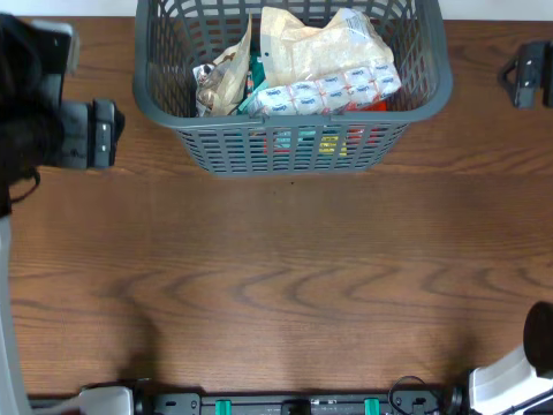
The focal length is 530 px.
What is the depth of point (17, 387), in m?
0.39
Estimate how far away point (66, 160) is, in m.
0.50
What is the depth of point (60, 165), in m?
0.51
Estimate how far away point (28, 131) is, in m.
0.43
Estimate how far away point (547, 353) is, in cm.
47.6
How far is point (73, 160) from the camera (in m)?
0.50
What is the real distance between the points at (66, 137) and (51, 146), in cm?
3.2
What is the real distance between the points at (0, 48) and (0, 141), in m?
0.08
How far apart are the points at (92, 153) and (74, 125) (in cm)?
3.3
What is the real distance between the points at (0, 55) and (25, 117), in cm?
5.9
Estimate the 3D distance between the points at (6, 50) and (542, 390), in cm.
59.6
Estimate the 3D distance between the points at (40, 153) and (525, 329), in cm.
48.8
